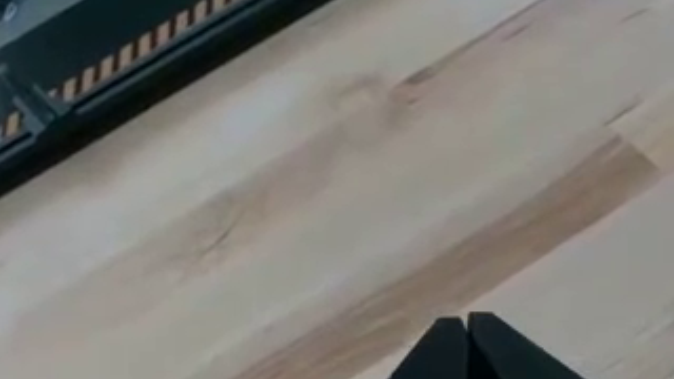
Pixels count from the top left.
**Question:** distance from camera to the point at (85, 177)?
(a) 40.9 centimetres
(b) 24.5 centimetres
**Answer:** (a) 40.9 centimetres

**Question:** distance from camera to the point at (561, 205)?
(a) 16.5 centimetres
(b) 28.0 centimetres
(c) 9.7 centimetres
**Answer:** (b) 28.0 centimetres

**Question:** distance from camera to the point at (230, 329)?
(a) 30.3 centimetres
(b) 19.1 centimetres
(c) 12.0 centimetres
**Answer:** (a) 30.3 centimetres

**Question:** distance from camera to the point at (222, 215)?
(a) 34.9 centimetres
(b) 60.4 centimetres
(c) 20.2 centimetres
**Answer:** (a) 34.9 centimetres

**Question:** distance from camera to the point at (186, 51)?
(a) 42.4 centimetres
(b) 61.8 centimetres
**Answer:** (a) 42.4 centimetres

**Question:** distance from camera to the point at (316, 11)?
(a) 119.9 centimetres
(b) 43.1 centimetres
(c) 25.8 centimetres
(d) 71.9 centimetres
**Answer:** (b) 43.1 centimetres

